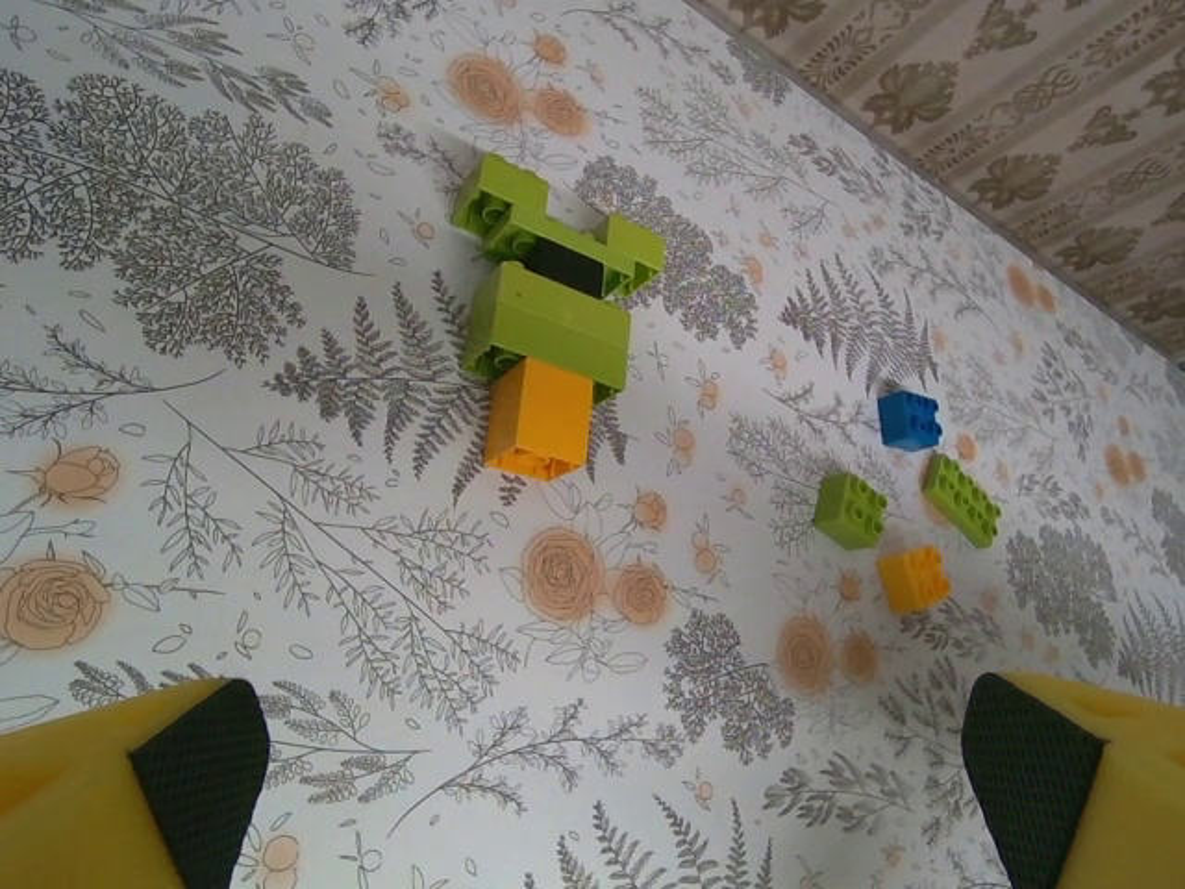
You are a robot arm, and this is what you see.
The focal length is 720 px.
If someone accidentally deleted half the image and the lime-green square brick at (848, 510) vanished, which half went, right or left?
right
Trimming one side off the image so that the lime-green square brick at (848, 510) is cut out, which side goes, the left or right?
right
